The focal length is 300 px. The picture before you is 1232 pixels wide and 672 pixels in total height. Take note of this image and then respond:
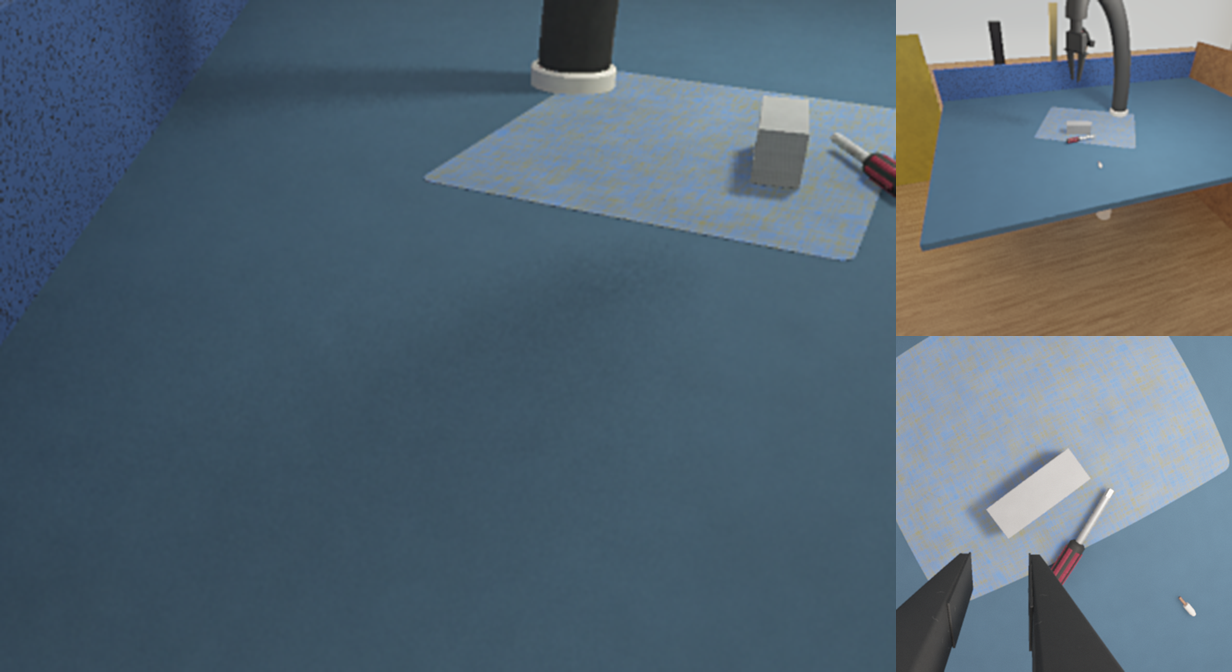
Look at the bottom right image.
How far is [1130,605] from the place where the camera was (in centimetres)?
37.9

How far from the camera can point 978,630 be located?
36.8 cm

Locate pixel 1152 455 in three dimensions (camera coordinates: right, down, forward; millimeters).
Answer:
(110, -59, 358)

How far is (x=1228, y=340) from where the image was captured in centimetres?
35.0

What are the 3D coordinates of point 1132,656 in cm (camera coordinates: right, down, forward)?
(10.5, 21.7, 38.9)

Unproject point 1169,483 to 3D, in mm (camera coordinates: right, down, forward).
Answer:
(134, -25, 363)

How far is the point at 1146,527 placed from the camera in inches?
14.49

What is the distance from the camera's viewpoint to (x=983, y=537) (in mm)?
354

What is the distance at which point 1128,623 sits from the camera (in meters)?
0.381

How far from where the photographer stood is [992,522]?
35.3 centimetres

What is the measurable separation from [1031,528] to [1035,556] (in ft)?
0.794

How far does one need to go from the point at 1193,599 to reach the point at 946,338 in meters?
0.484

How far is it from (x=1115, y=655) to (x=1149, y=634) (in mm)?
56

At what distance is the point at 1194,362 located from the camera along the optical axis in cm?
35.0

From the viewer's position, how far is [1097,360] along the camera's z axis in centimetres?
34.1
